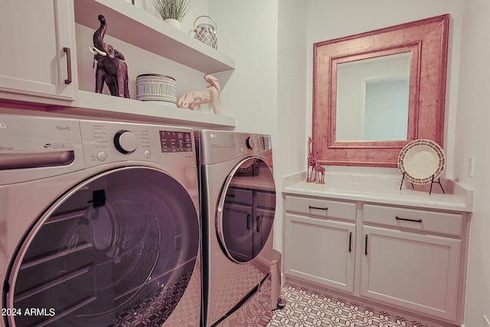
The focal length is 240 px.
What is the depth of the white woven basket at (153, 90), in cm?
140.8
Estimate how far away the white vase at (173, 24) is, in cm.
151.3
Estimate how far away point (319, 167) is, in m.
2.189
